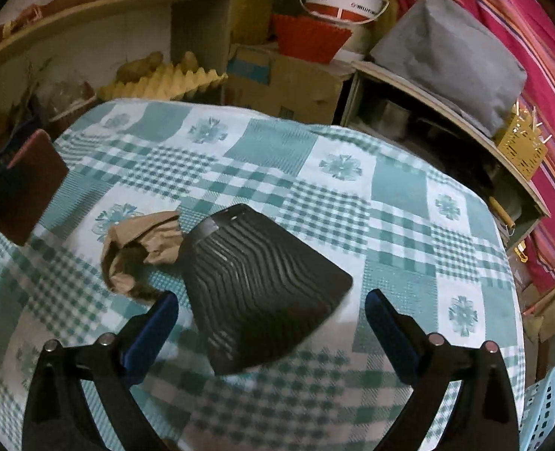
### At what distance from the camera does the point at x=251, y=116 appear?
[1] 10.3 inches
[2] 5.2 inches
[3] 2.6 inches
1

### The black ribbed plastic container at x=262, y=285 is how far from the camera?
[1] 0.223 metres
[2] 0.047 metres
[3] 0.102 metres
3

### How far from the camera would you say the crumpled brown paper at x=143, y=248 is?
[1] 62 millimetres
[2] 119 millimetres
2

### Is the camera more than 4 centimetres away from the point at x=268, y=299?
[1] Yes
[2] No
1

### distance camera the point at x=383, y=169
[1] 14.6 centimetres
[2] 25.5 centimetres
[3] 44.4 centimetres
2

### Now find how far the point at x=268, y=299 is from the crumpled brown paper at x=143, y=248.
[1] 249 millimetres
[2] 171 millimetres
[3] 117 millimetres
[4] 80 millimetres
4

